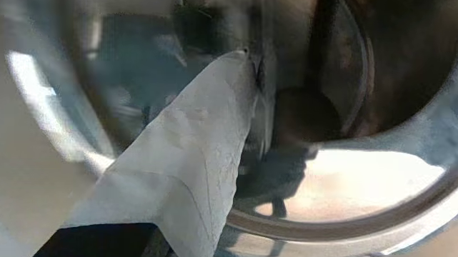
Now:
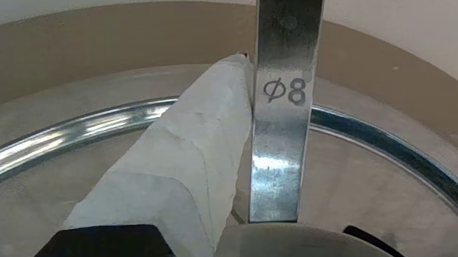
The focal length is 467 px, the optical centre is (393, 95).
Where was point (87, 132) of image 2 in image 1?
out of view
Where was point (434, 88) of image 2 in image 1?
out of view
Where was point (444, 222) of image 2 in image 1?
out of view
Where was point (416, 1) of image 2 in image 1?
out of view
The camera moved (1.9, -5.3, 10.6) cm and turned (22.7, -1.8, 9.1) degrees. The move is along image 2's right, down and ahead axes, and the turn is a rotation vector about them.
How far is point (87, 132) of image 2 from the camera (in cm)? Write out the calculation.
In image 1: out of view, so can't triangulate
Depth: about 14.2 cm
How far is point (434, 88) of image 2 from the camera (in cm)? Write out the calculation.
In image 1: out of view, so can't triangulate
Depth: about 19.9 cm
